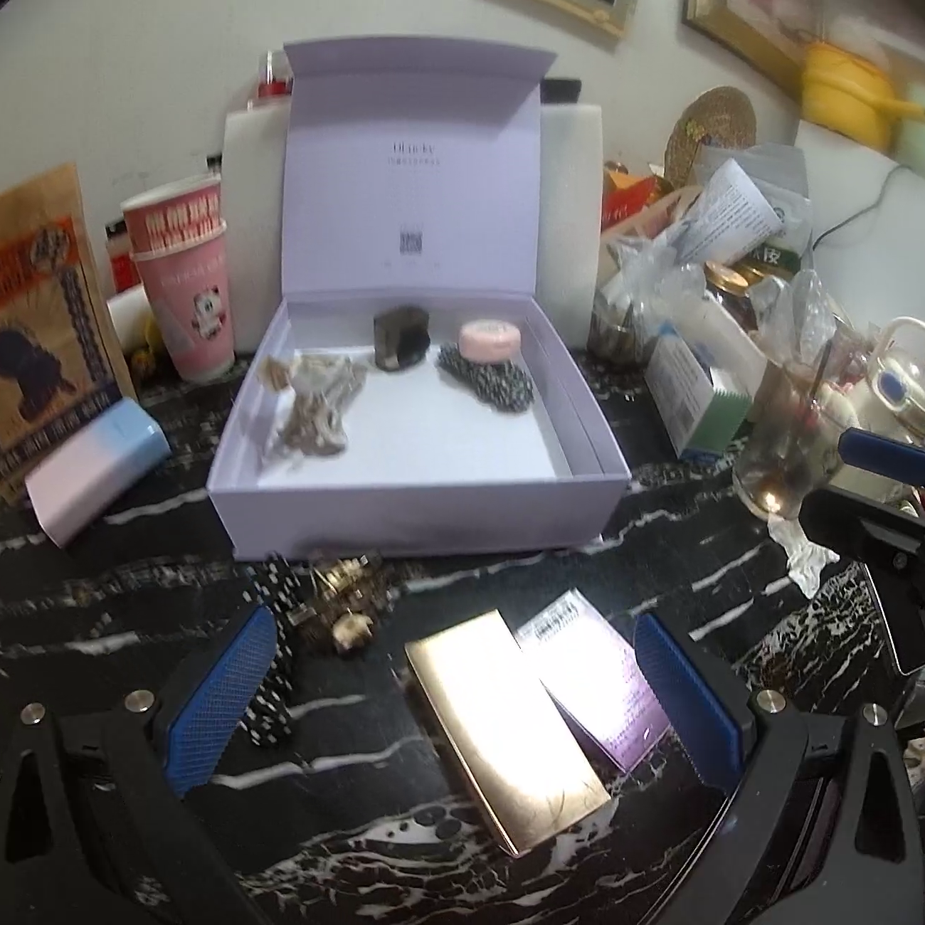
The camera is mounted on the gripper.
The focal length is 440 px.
Input: Taking the gold case at pixel [500, 726] as the fixed target, in which direction, right or left, must the pastel power bank travel within the frame?
1: left
2: right
Output: 2
Input: Moving the lilac box at pixel [425, 513] so it sits at the gold case at pixel [500, 726]: farther from the camera, or closer to the camera?
1: farther
2: closer
Output: 2
Input: Up or down in the image: which way must the gold case at pixel [500, 726] move to reach the pastel power bank?
1: down
2: up
Output: 2
Input: Taking the dark smoky clip at pixel [402, 339] as the starting point, is the lilac box at pixel [425, 513] up or down in the frame?
1: up
2: down
Output: 2
Input: The dark smoky clip at pixel [402, 339] is the goal; which way does the lilac box at pixel [425, 513] move relative to the camera: farther or closer?
1: closer
2: farther
Output: 2
Input: Direction check: does moving the spotted clip at pixel [268, 716] to the gold case at pixel [500, 726] mean going left or right in the image?
1: right
2: left
Output: 1
